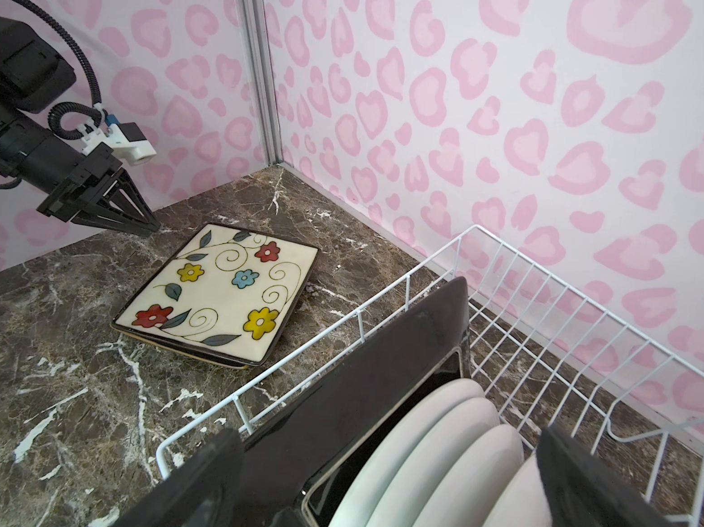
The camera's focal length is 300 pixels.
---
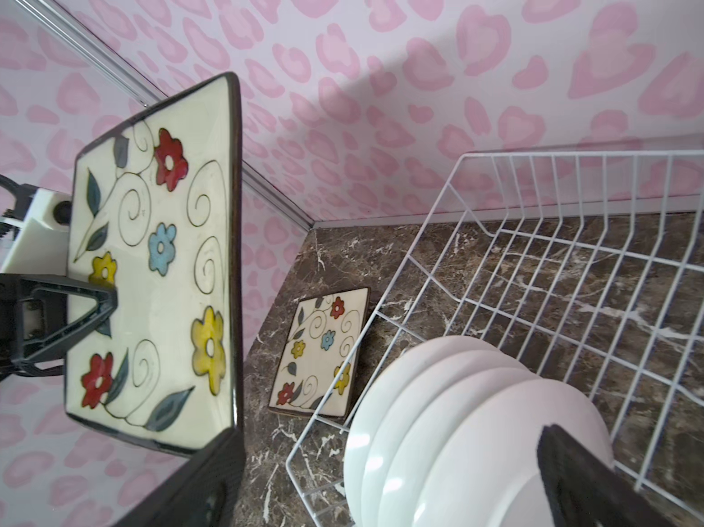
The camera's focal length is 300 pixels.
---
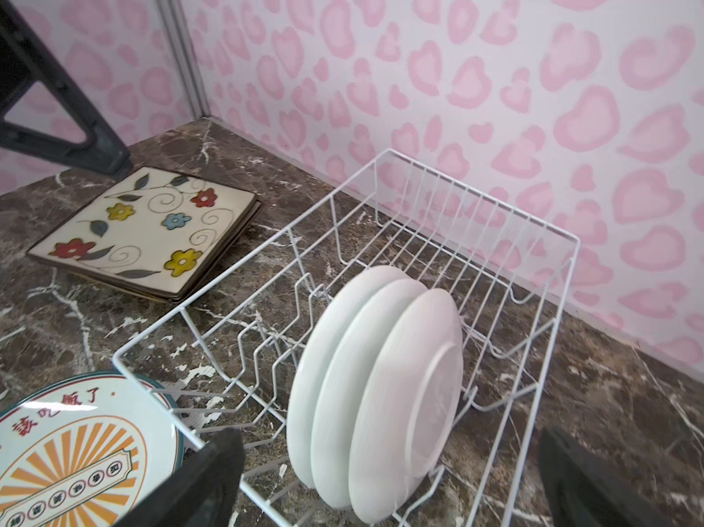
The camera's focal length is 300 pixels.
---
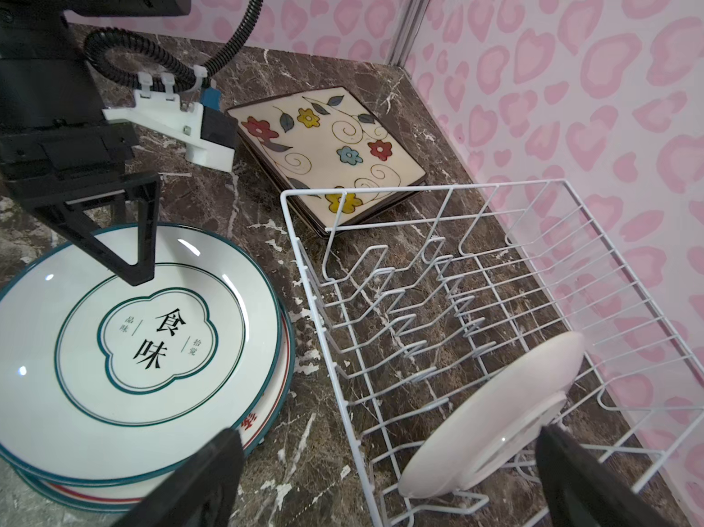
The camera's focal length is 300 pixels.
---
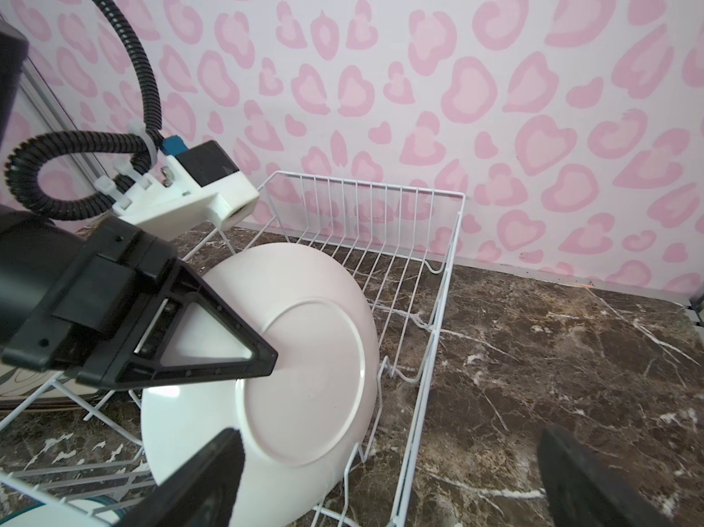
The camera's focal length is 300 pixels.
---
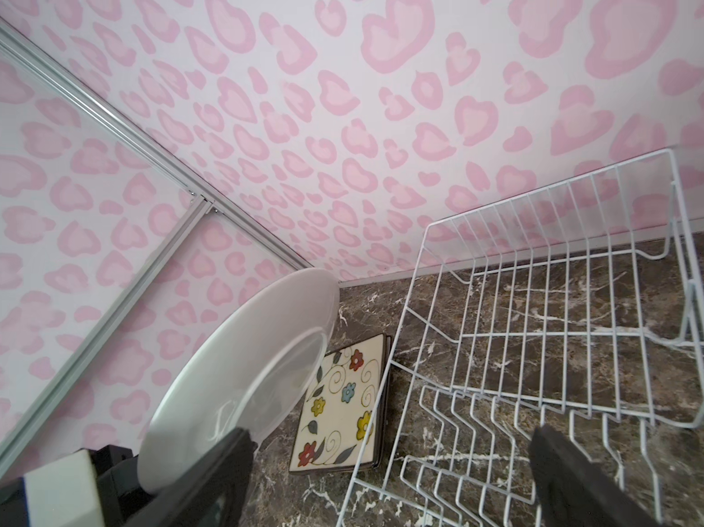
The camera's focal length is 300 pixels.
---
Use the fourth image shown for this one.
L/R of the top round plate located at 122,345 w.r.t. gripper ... left
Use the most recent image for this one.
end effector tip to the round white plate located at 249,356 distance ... 14.3 cm
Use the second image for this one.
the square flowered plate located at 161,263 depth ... 21.7 cm
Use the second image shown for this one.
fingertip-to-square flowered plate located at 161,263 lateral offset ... left by 16.5 cm
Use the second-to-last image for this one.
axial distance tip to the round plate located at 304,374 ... 10.6 cm
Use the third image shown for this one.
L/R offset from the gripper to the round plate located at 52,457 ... left by 32.2 cm
